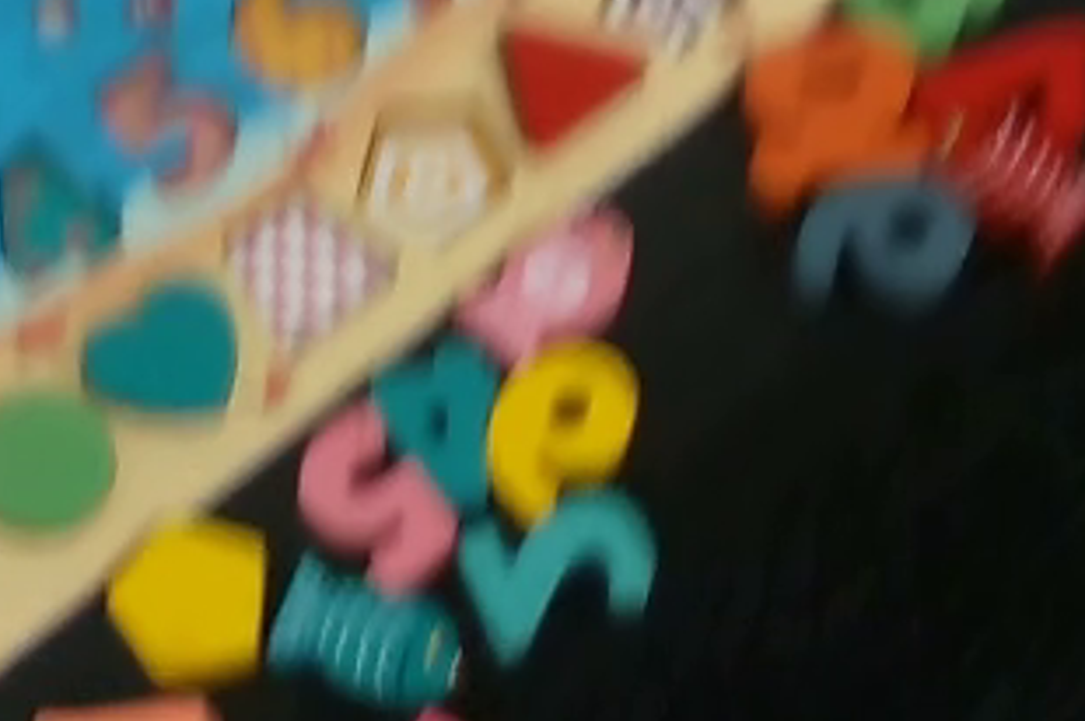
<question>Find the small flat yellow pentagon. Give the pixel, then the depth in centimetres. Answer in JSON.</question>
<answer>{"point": [190, 596], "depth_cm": 47.2}</answer>
